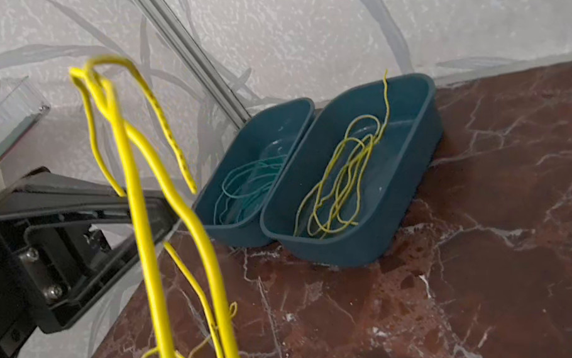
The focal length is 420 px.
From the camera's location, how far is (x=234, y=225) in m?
0.58

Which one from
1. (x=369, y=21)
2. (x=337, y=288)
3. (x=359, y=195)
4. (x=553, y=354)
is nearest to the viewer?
(x=553, y=354)

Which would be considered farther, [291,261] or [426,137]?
[291,261]

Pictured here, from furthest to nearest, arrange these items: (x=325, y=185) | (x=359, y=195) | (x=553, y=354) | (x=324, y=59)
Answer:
(x=324, y=59) > (x=325, y=185) > (x=359, y=195) > (x=553, y=354)

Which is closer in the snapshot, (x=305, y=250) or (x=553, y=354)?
(x=553, y=354)

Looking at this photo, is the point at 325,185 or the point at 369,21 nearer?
the point at 325,185

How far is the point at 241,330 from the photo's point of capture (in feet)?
1.77

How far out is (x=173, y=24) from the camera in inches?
33.77

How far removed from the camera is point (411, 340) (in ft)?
1.38

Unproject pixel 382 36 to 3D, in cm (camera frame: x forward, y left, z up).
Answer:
(69.2, -12.9, 18.9)

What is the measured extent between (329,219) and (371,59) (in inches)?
11.10

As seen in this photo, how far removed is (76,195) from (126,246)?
1.27 inches

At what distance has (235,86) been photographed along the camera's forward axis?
944 millimetres

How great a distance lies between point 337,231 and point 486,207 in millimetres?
159

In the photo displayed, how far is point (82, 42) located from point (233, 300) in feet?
1.73

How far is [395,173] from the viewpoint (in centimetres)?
48.6

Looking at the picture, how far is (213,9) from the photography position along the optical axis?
804 millimetres

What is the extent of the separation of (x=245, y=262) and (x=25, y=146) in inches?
17.08

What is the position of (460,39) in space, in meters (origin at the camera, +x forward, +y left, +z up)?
(0.642, -0.215, 0.164)

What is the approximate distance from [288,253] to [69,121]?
1.536 ft

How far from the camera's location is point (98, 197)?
17.9cm

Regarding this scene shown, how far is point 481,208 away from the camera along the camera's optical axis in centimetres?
48.1

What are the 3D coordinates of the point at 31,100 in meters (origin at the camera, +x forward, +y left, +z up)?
(0.588, 0.383, 0.112)
